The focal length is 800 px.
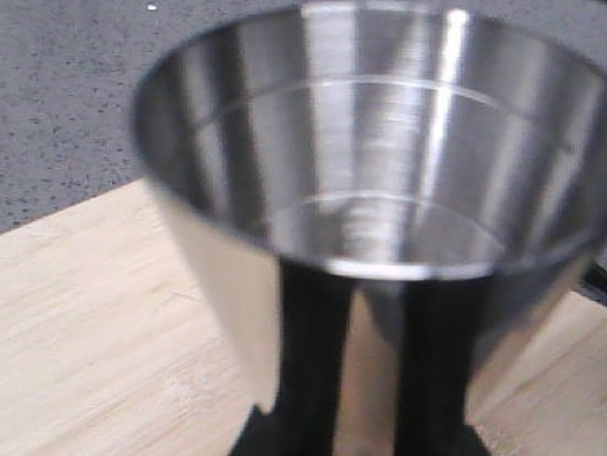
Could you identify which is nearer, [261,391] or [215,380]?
[261,391]

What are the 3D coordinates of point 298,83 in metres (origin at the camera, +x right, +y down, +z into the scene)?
(-0.001, -0.019, 0.106)

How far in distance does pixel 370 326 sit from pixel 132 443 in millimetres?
205

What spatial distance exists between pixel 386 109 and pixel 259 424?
1.77 inches

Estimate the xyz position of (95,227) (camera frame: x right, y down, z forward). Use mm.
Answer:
(-82, 0, 326)

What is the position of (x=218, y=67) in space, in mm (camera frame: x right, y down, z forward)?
(-10, -19, 98)

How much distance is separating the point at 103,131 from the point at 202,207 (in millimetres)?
322

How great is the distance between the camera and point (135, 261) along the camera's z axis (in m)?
0.313

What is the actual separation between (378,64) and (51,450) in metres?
0.191

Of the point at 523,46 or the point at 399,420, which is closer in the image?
the point at 399,420

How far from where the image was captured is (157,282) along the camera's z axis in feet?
0.999

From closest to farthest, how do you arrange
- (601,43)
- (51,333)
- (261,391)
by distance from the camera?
1. (261,391)
2. (51,333)
3. (601,43)

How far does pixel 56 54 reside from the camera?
45.7 cm

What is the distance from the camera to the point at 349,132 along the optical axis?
0.364ft

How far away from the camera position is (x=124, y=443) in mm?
253

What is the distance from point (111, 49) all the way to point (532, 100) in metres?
0.398

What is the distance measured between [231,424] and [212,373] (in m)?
0.022

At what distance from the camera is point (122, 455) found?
251 mm

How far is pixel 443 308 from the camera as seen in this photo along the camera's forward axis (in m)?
0.064

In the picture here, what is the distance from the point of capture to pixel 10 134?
1.311 feet

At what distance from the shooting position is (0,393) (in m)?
0.267

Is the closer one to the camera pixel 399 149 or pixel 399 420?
pixel 399 420

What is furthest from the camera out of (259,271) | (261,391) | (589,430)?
(589,430)
